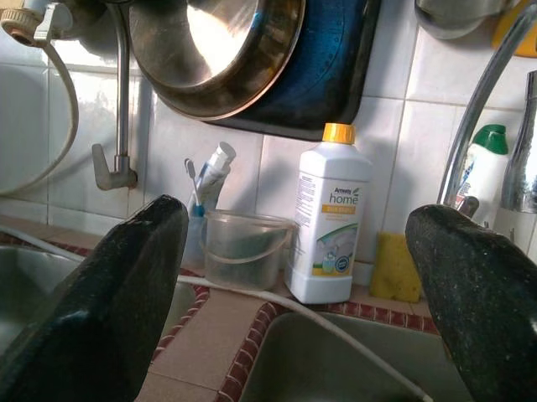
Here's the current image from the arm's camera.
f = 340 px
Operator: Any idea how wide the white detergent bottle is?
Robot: roughly 8.3 cm
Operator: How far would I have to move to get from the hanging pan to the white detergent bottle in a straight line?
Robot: Roughly 25.1 cm in a straight line.
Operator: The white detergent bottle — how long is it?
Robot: About 22.5 cm, I think.
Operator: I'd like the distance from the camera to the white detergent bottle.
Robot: 40.7 cm, roughly.
